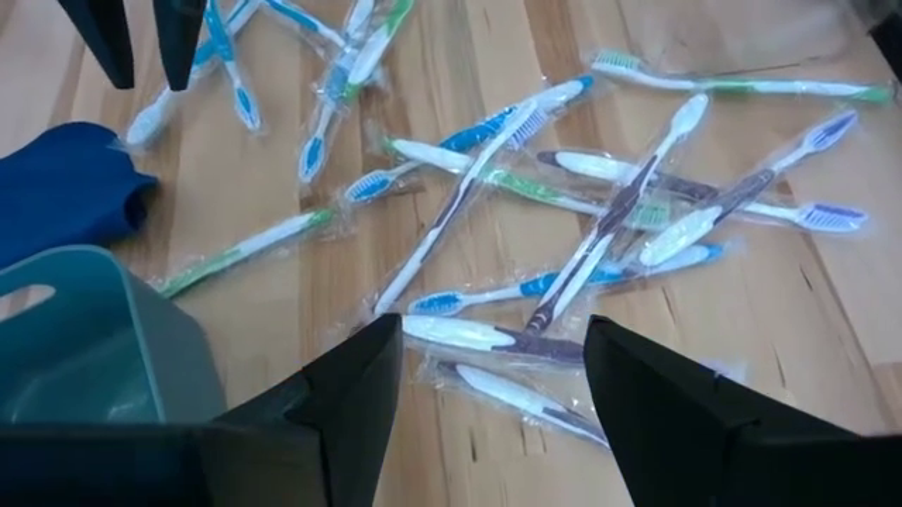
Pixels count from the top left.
How far do I need to slide sideways to line up with the teal bin at (104,351)? A rough figure will do. Answer: left: 22 centimeters
How far should the fingers shift up or down, in the wrist frame, to be in line with the teal bin at (104,351)? A rough figure will do. Answer: down: 9 centimeters
How far in front of the tool tip does the teal bin at (104,351) sit along the gripper's axis, ignoring sideways offset? A rough figure will do. Answer: approximately 14 centimeters
